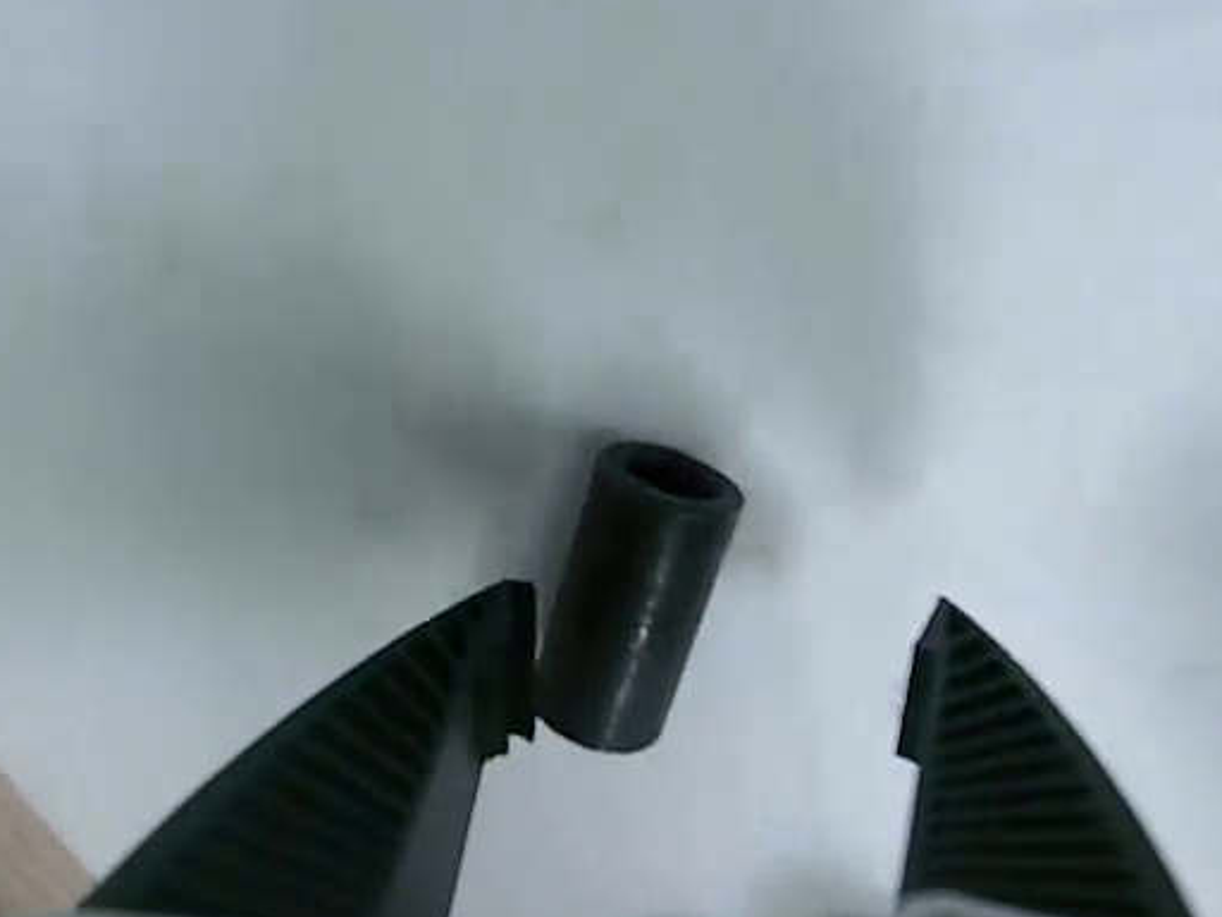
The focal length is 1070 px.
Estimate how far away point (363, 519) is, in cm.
12.7
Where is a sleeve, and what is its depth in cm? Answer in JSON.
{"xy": [636, 593], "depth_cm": 11.8}
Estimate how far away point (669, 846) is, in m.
0.145
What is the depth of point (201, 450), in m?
0.124
